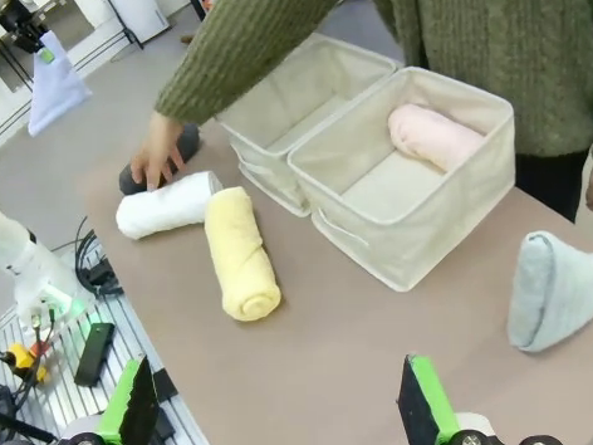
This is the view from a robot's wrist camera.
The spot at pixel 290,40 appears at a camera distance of 71 cm.
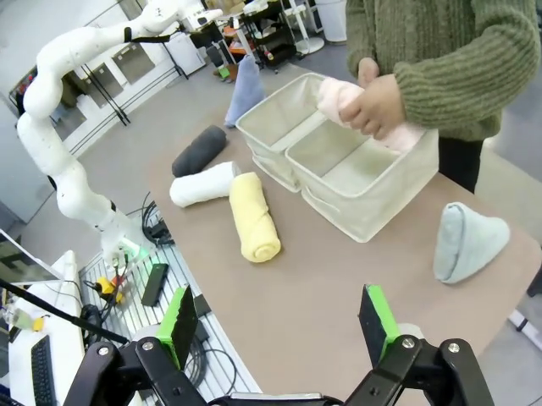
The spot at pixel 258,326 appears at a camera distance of 59 cm.
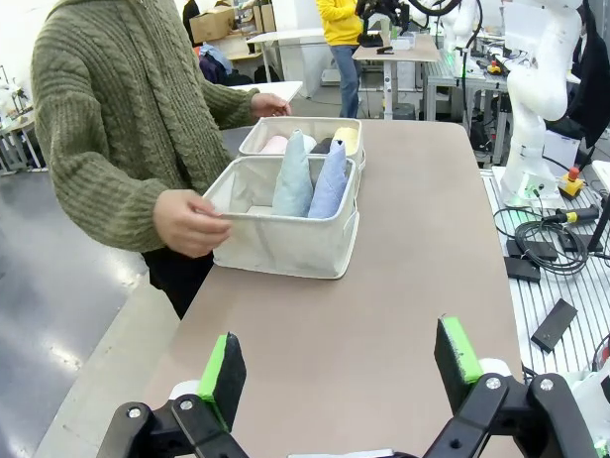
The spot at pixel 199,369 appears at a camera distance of 54 cm.
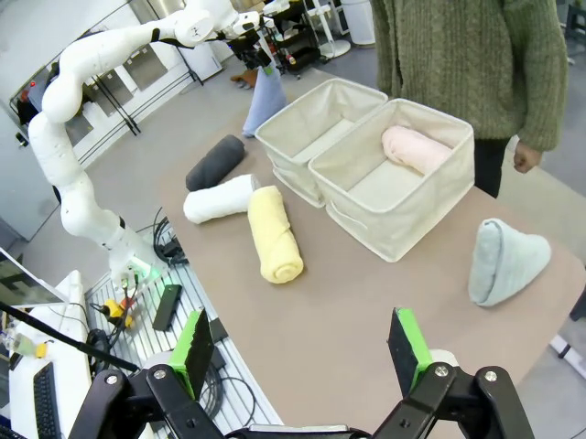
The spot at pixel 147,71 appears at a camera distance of 355 cm.
